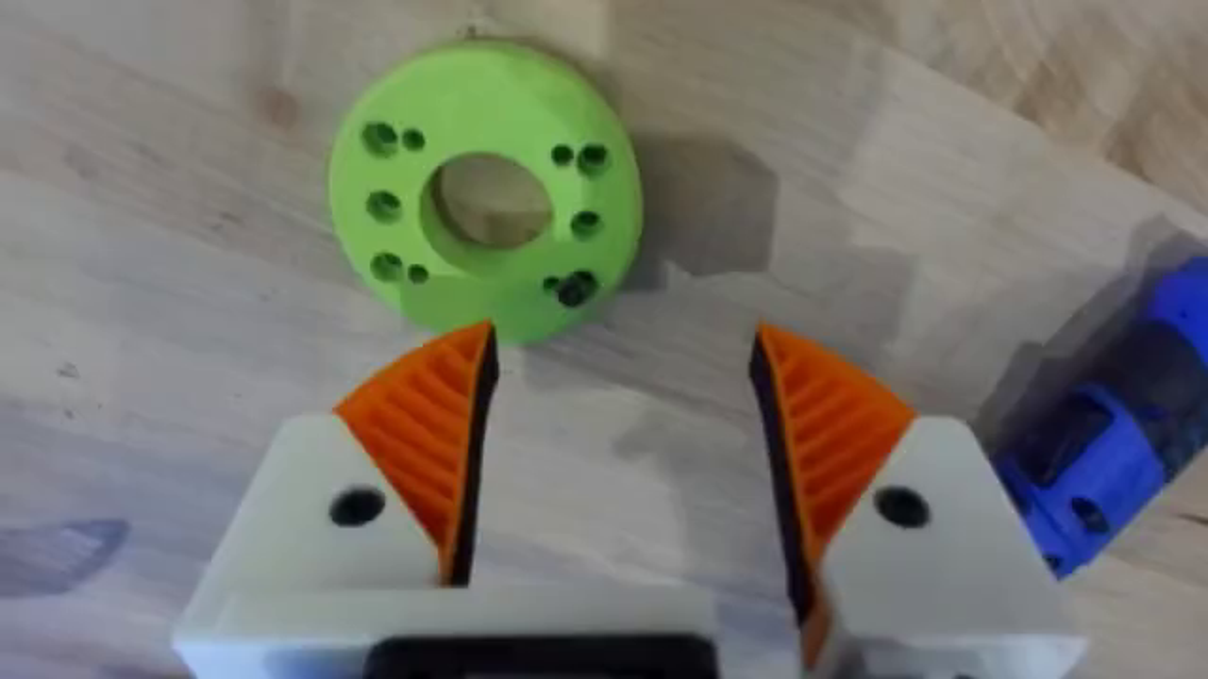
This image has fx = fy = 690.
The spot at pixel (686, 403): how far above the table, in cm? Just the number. 0.0
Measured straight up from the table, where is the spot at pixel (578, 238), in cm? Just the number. 2.0
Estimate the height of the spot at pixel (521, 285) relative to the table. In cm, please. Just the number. 2.1
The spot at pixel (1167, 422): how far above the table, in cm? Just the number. 3.6
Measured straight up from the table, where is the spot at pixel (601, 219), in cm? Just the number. 1.9
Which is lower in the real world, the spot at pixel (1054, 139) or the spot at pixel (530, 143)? spot at pixel (1054, 139)
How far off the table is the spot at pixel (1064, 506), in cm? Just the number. 3.7
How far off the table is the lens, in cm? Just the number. 20.3
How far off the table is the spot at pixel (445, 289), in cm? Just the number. 2.1
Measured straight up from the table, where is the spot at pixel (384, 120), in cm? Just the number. 2.0
